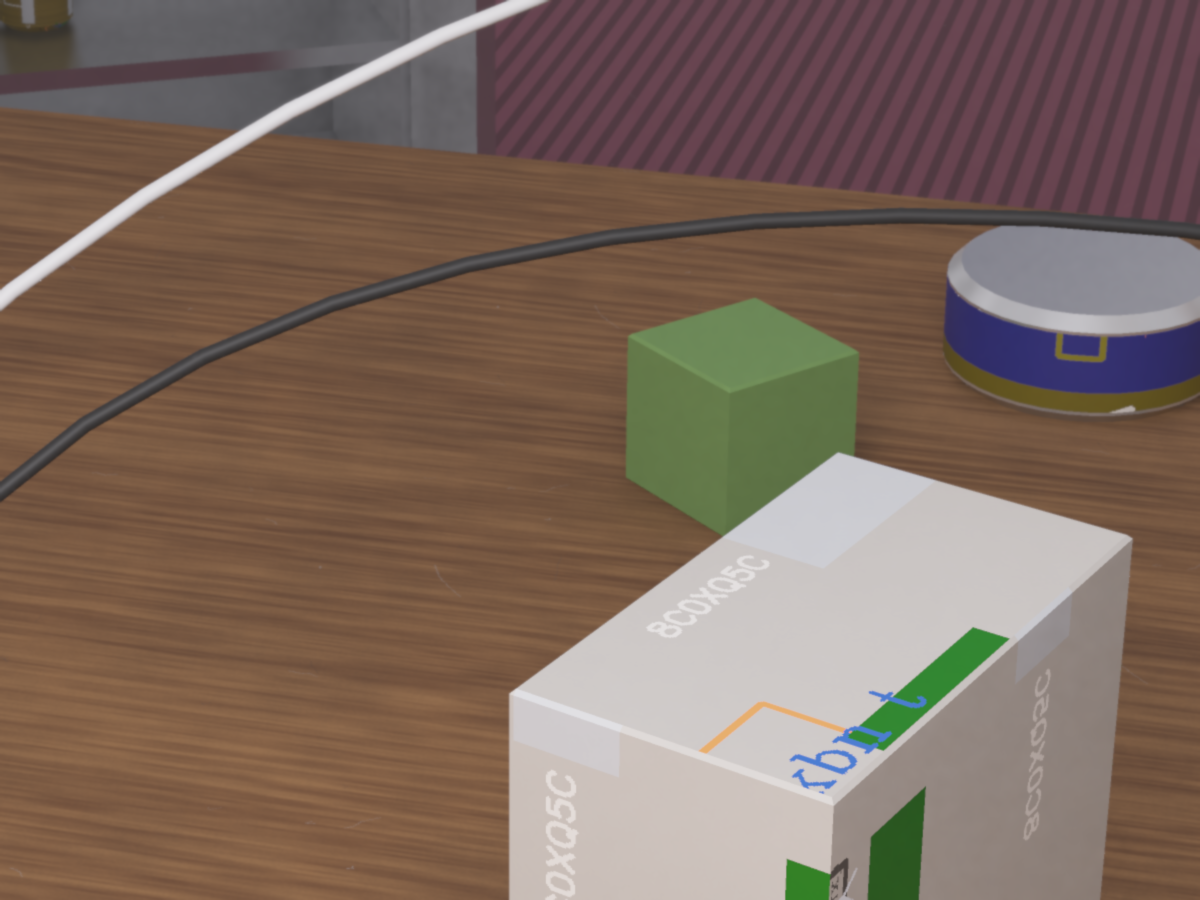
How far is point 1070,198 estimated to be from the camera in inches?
117.52

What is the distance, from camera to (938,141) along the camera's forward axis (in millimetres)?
3110

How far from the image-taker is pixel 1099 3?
3.48m

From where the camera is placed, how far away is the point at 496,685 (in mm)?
861

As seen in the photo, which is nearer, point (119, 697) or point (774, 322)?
point (119, 697)

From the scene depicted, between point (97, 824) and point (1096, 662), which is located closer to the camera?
point (1096, 662)

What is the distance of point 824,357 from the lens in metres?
0.93

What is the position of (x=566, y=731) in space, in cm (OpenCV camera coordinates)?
(-0.5, 4.4, 51.7)

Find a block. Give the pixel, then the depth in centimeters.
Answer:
[735,409], 91.8 centimeters

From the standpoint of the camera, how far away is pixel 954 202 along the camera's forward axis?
1.17 metres

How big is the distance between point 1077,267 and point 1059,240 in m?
0.02

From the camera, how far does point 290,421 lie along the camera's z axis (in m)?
1.00

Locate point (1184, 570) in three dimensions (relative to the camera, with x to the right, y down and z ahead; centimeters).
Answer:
(16.1, 3.3, 92.1)

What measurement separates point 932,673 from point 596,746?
5.5 centimetres

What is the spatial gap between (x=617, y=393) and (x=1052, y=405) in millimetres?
132

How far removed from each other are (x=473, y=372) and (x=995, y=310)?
162 millimetres

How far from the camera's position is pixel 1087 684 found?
570 millimetres
